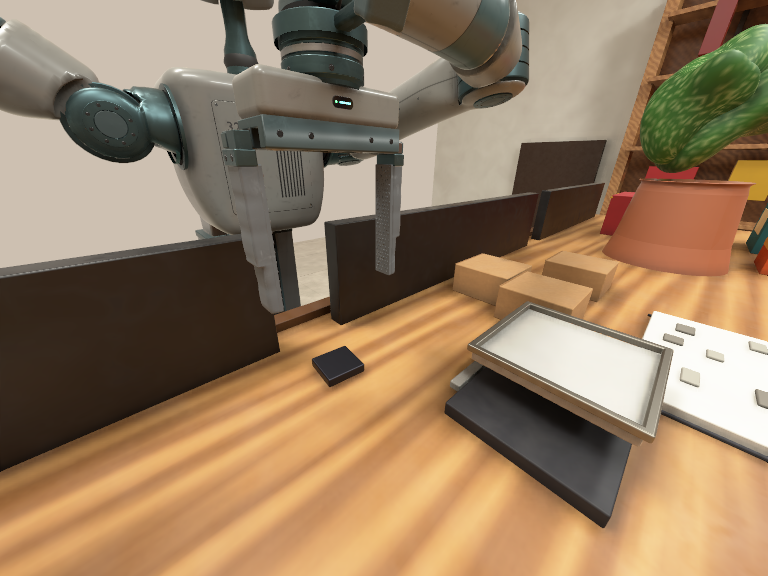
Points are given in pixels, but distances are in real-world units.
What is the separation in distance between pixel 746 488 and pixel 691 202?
0.687 metres

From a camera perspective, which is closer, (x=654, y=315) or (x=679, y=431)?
(x=679, y=431)

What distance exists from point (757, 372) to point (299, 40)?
59.0 cm

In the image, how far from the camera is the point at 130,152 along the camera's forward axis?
0.456 m

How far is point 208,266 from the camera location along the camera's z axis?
0.293 metres

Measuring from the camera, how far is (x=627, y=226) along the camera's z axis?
0.760 meters

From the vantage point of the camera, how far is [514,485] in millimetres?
229

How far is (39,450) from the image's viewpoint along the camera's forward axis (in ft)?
0.810

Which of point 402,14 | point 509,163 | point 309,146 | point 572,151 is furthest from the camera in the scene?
point 509,163

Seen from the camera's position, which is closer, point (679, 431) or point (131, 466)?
point (131, 466)

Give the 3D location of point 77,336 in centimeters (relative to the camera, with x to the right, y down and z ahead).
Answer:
(-26.2, 4.1, 24.1)

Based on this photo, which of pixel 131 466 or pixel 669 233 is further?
pixel 669 233

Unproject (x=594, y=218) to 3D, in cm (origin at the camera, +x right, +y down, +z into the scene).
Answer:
(102.2, -33.7, 136.8)

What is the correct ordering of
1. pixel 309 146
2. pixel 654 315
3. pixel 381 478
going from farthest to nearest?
1. pixel 654 315
2. pixel 381 478
3. pixel 309 146

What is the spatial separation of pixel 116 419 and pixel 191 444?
0.301 ft

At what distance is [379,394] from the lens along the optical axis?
31.7 centimetres

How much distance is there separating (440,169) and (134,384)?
4.722 metres

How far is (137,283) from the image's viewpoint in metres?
0.258

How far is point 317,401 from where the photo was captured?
307 mm

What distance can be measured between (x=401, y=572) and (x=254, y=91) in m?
0.320

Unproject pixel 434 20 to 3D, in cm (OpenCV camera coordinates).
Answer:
(4.6, -24.5, 25.8)

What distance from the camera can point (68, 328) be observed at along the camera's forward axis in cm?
23.6

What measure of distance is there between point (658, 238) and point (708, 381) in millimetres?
534
